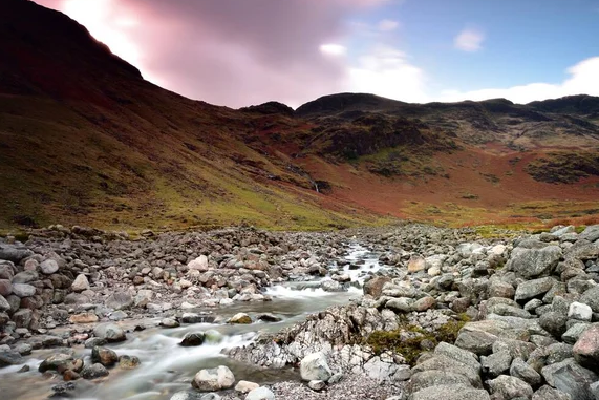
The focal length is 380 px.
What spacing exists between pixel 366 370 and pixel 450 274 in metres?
11.0

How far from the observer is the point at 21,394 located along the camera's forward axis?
11698mm

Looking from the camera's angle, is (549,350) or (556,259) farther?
(556,259)

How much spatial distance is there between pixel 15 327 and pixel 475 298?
66.7ft

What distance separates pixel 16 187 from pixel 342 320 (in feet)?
212

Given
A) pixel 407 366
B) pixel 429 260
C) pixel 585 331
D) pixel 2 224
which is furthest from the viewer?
pixel 2 224

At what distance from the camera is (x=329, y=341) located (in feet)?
44.6

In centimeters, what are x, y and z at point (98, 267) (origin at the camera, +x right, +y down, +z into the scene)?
(-1468, 490, 2743)

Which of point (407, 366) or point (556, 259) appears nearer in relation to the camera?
point (407, 366)

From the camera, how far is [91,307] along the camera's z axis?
20967 mm

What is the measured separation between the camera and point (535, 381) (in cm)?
877

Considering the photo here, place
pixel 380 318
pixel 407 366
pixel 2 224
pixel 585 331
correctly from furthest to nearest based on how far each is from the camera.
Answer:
1. pixel 2 224
2. pixel 380 318
3. pixel 407 366
4. pixel 585 331

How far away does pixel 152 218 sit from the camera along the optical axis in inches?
2597

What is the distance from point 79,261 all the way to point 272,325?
16006mm

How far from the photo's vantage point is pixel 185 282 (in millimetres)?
26167

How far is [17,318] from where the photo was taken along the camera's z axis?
17.1 meters

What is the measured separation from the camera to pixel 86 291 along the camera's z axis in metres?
23.0

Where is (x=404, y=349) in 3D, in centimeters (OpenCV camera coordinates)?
(352, 501, 1279)

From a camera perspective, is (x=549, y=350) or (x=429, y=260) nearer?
(x=549, y=350)

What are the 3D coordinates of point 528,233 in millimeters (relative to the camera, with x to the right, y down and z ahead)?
(25466, 3761, 42716)

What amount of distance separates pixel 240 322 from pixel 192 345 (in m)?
3.19

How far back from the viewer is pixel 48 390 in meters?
12.0

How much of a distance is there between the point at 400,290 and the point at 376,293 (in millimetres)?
3315
